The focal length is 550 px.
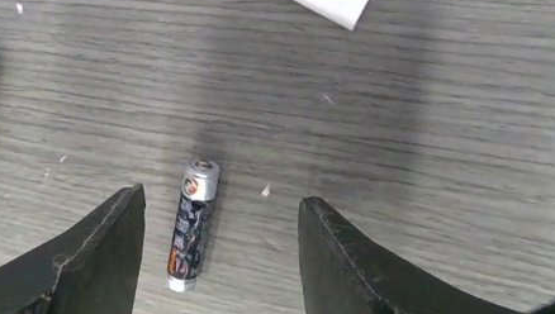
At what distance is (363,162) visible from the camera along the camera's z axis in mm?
150

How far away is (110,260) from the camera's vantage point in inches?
4.04

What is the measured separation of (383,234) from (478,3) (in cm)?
6.5

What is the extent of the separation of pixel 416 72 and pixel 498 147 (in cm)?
2.7

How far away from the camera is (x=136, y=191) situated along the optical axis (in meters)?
0.141

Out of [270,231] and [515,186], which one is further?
[270,231]

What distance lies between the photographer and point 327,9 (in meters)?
0.137

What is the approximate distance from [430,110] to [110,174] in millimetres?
99

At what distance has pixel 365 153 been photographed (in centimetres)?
14.9

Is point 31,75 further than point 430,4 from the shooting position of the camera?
Yes

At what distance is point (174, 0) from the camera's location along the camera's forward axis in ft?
0.490

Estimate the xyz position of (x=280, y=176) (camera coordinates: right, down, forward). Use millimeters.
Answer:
(1, 6, 158)

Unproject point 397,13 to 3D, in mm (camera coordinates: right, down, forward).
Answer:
(29, -35, 136)

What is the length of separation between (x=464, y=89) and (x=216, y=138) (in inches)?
2.68

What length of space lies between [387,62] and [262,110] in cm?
3.6

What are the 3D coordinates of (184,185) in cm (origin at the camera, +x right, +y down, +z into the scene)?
(-2.7, 0.8, 15.8)

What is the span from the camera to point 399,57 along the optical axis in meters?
0.139

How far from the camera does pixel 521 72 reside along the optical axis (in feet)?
0.437

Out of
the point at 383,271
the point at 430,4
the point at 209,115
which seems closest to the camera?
the point at 383,271

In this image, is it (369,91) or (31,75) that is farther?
(31,75)

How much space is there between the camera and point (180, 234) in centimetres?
16.2

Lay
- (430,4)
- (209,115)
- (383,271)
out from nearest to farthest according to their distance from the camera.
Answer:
(383,271) → (430,4) → (209,115)
